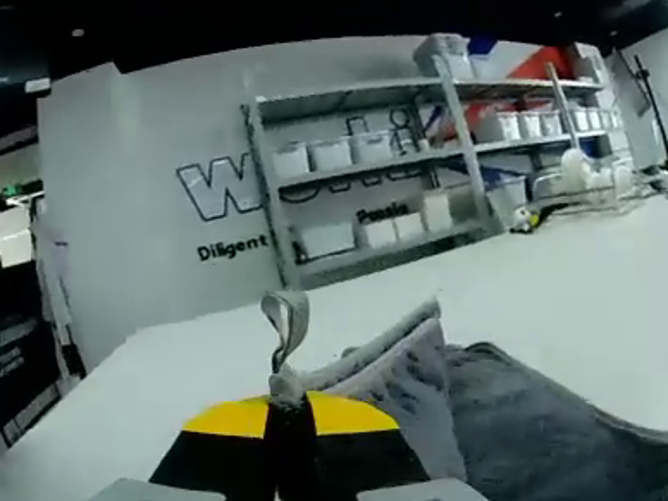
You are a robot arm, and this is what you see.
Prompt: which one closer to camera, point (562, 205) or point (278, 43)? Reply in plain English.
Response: Closer: point (562, 205)

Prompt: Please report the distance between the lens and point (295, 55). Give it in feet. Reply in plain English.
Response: I'd say 9.6 ft.

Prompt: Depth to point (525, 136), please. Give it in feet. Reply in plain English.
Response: The depth is 9.6 ft.

